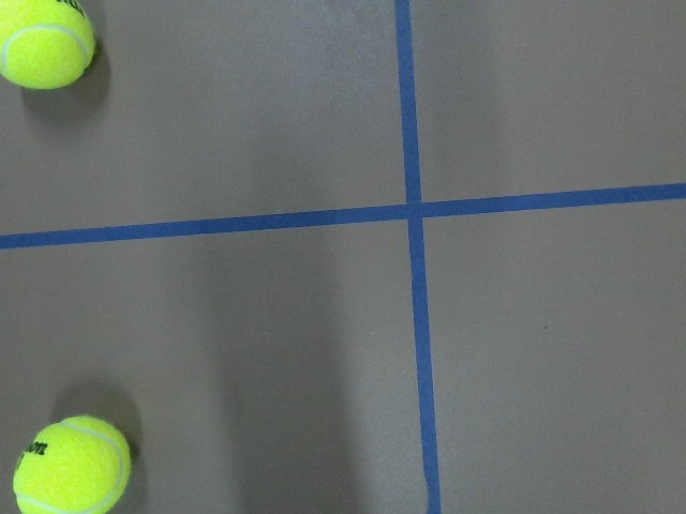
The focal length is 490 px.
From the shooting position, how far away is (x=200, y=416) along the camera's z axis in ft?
1.16

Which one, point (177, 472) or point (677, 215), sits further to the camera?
point (177, 472)

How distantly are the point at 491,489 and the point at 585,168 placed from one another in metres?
0.23

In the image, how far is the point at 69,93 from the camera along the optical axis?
0.35m

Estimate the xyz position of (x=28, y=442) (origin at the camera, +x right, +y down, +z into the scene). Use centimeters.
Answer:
(-23.4, 14.0, 36.6)

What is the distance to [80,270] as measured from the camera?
35.8 cm

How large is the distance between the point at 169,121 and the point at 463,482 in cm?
32.6

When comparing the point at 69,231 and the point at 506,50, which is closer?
the point at 506,50

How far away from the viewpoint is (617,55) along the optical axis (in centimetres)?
32.4

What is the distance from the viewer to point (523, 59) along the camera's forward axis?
0.33 m

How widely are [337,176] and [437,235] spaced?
0.263 ft

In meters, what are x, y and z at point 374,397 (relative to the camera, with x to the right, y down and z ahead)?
(0.022, 0.100, 0.345)

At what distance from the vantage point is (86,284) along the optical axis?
0.36 m

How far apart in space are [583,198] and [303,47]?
0.705ft

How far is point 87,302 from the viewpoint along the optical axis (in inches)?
14.11

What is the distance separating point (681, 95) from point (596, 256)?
0.386ft

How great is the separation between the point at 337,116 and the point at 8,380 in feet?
1.02

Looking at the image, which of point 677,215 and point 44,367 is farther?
point 44,367

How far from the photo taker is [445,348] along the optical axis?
1.115ft

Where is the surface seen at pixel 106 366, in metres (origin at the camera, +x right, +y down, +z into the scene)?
(-0.172, 0.081, 0.359)

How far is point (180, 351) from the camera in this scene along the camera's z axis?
0.35 meters
